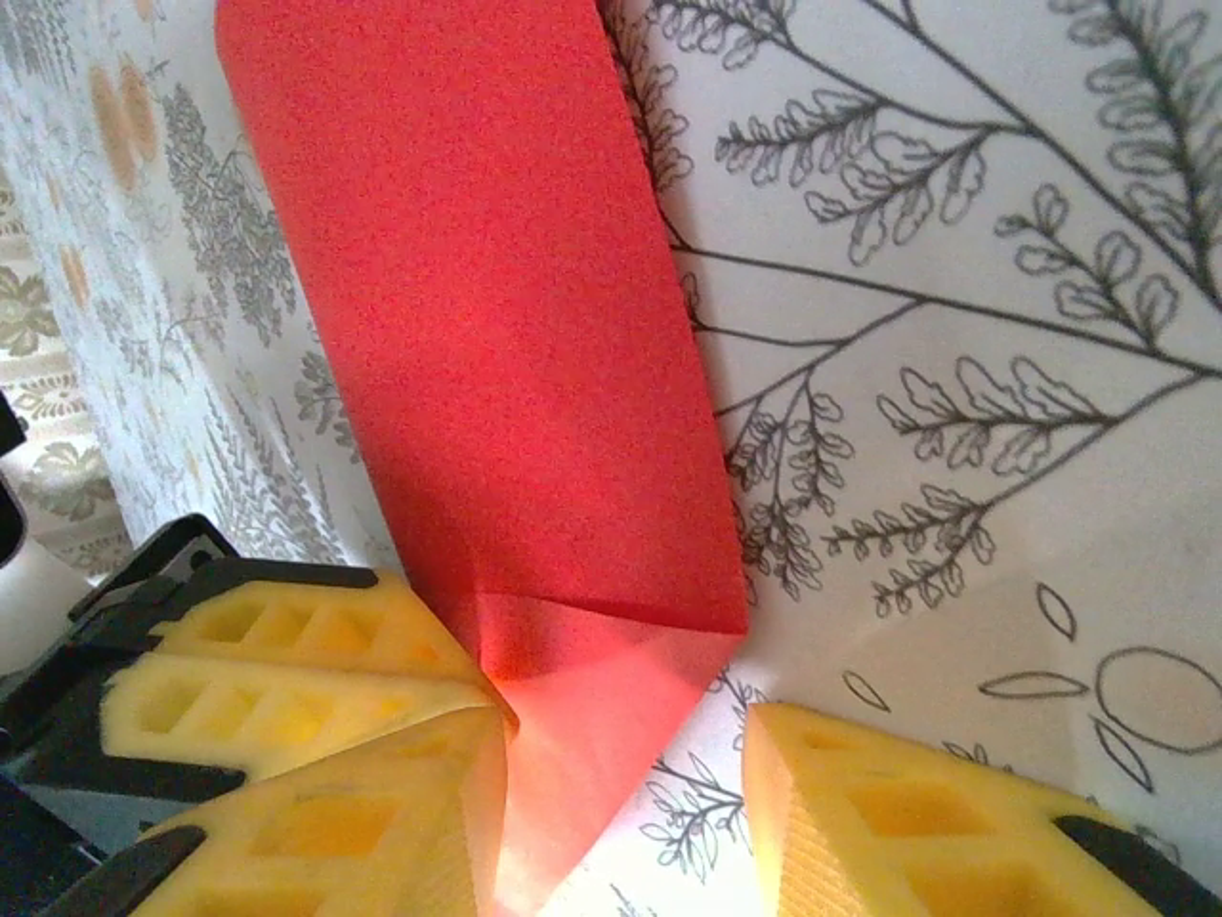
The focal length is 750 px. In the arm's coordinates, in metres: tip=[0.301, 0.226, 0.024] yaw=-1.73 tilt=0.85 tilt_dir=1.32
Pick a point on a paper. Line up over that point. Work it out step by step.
Paper: at (571, 746)
Going straight down, the gripper lands at: (691, 699)
Error right in the picture ≈ -0.026 m
Error up in the picture ≈ -0.023 m
Picture right, in the arm's axes = (cos(yaw), sin(yaw)) = (cos(-1.73), sin(-1.73)) = (-0.159, -0.987)
Picture up, in the arm's axes = (-sin(yaw), cos(yaw)) = (0.987, -0.159)
Move = error right × picture right + error up × picture up = -0.026 × (-0.159, -0.987) + (-0.023) × (0.987, -0.159) = (-0.019, 0.029) m
New position = tip + move = (0.301, 0.226) + (-0.019, 0.029) = (0.282, 0.255) m
Length of the move = √((-0.019)² + 0.029²) = 0.035 m
Lined up already (within 0.02 m)? 0.035 ≥ 0.02, so no
